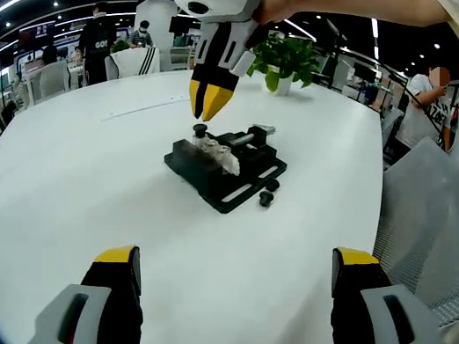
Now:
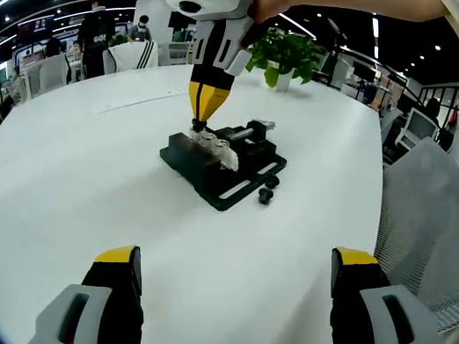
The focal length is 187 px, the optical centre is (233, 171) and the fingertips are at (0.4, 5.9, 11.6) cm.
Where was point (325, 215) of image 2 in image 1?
[325, 217]
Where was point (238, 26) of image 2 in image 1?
[243, 29]
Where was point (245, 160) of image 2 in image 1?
[246, 165]
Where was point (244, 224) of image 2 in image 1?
[246, 227]
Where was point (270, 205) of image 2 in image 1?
[270, 208]
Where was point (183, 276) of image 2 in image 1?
[185, 279]
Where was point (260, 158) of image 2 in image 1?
[261, 163]
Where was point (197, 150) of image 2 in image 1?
[200, 156]
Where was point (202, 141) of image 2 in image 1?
[205, 147]
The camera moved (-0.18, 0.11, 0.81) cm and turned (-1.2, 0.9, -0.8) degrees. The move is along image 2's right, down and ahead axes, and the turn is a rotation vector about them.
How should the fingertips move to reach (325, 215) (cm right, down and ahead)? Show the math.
In image 1: (325, 217)
Lens distortion: too large to triangulate
Depth: about 21.9 cm
Right of the camera: about 12.1 cm
Down from the camera: about 5.8 cm
From the fingertips = (right, down, depth) - fingertips = (12.1, 5.8, 21.9) - (0.4, 5.9, 11.6) = (11.7, -0.1, 10.3) cm
Between the fingers? no
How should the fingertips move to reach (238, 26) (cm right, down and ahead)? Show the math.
In image 1: (243, 29)
Lens distortion: too large to triangulate
Depth: about 14.4 cm
Right of the camera: about 0.5 cm
Down from the camera: about -14.3 cm
From the fingertips = (right, down, depth) - fingertips = (0.5, -14.3, 14.4) - (0.4, 5.9, 11.6) = (0.1, -20.2, 2.8) cm
Between the fingers? no
